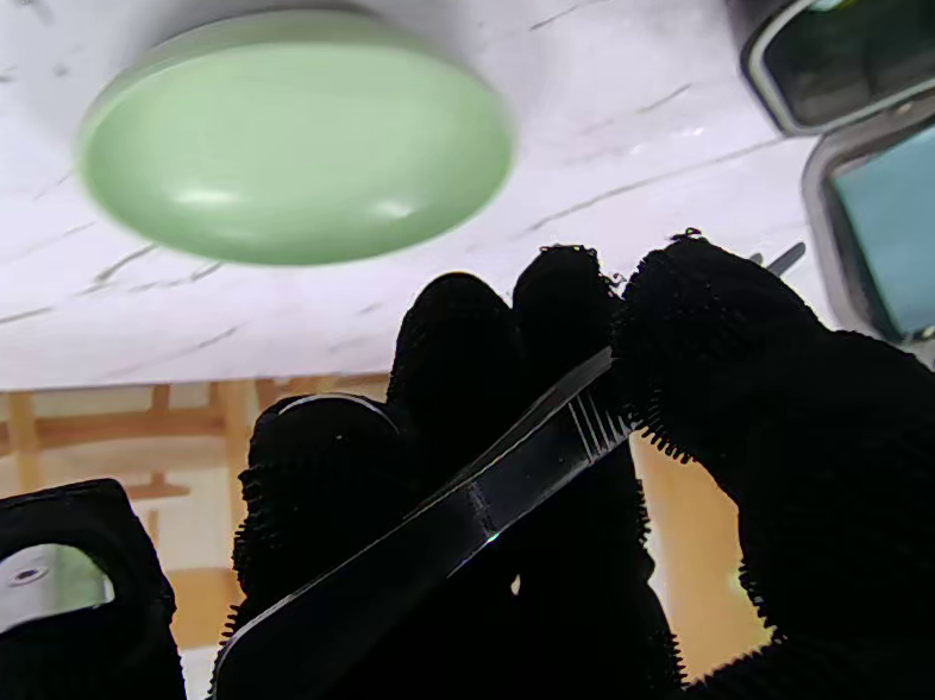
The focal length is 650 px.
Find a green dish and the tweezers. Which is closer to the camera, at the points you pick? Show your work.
Green dish: at (295, 143), depth: about 15.9 cm
Tweezers: at (317, 634), depth: about 8.7 cm
Comparison: 8.7 < 15.9
Answer: tweezers
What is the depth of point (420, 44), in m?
0.120
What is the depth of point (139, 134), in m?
0.140
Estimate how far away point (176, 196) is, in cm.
16.3
